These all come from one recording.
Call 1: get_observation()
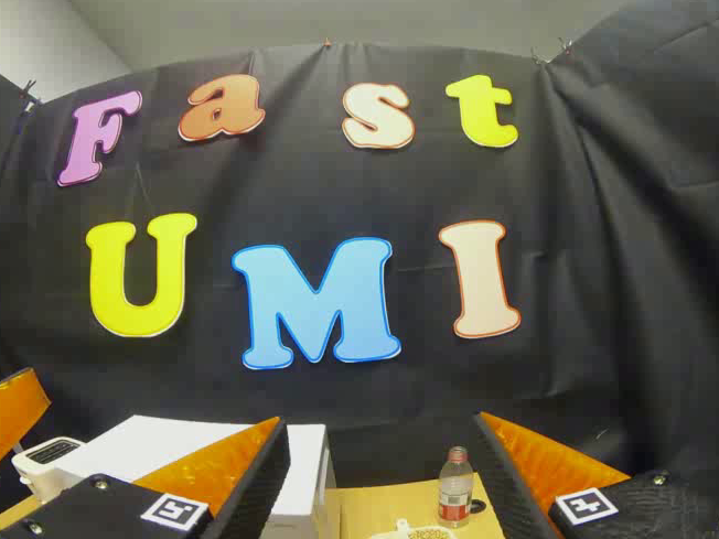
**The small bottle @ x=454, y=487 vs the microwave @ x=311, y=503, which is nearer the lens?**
It's the microwave.

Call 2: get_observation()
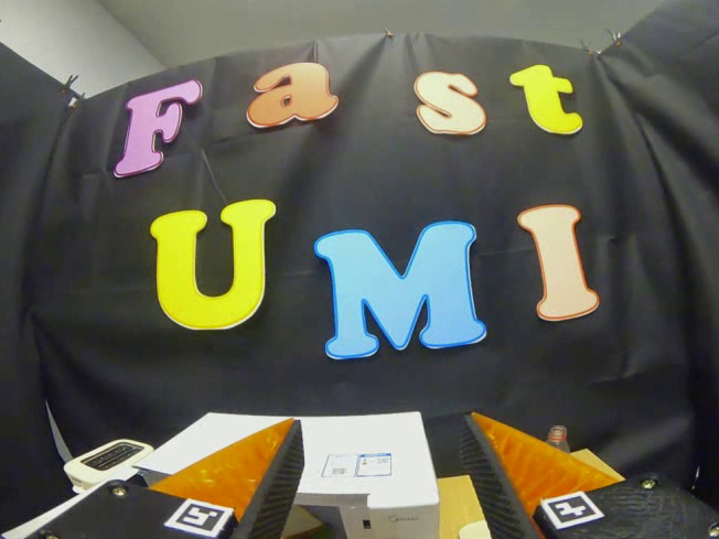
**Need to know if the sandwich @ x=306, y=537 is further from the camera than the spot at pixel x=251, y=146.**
No.

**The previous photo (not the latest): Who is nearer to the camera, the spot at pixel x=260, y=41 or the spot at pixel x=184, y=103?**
The nearer one is the spot at pixel x=184, y=103.

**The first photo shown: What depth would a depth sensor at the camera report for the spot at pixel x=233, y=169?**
Somewhere near 74.2 cm.

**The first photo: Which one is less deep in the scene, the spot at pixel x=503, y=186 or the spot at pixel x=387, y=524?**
Pretty sure it's the spot at pixel x=387, y=524.

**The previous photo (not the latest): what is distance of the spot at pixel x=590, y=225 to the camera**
73.0 cm.

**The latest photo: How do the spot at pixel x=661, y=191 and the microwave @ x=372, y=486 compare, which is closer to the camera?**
The closer one is the microwave @ x=372, y=486.

